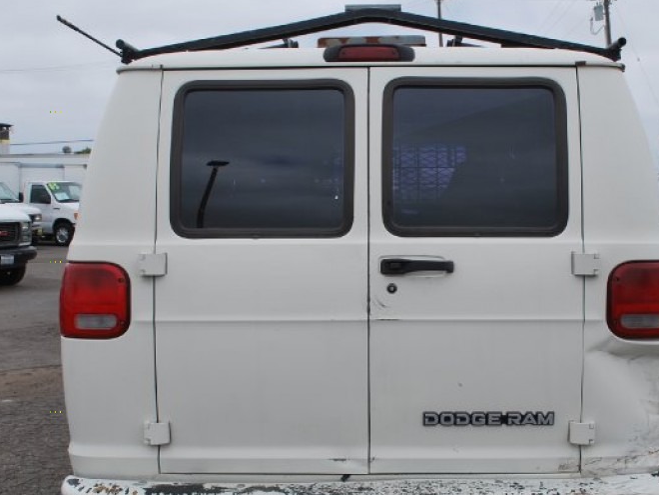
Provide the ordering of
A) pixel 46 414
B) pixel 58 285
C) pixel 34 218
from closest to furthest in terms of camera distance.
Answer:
pixel 46 414 → pixel 58 285 → pixel 34 218

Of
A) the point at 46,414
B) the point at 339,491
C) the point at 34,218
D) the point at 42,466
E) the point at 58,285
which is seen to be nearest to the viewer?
the point at 339,491

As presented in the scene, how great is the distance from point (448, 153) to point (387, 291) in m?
0.54

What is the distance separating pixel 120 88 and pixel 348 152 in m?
0.84

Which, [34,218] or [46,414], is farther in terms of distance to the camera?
[34,218]

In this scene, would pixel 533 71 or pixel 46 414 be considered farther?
pixel 46 414

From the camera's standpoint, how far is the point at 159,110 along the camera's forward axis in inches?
126

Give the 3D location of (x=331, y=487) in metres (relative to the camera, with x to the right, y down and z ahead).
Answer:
(0.01, 0.82, 3.01)

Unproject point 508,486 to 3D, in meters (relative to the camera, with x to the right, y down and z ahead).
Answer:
(0.61, 0.82, 2.98)

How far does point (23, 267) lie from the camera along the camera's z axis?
1574cm

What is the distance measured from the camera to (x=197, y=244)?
122 inches

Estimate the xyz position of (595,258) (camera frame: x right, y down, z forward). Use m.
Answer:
(0.92, 0.04, 3.03)

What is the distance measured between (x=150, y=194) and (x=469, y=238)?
1128 mm

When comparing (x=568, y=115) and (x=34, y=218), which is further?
(x=34, y=218)

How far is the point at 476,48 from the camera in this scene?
10.6ft

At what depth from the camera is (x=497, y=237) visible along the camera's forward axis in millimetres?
3073

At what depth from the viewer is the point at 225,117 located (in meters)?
3.22

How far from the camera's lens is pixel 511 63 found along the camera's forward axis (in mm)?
3157

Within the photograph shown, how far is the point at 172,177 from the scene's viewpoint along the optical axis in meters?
3.17

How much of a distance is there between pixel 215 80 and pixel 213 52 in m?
0.13

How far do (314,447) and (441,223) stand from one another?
2.98 ft

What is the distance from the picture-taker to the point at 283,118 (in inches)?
126

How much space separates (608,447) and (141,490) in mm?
1637
